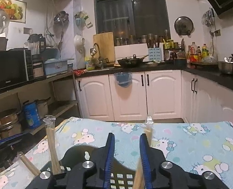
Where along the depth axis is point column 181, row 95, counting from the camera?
1.47 meters
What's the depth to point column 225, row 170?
0.23 meters
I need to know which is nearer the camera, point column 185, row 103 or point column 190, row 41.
point column 185, row 103
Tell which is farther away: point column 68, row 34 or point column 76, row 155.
point column 68, row 34
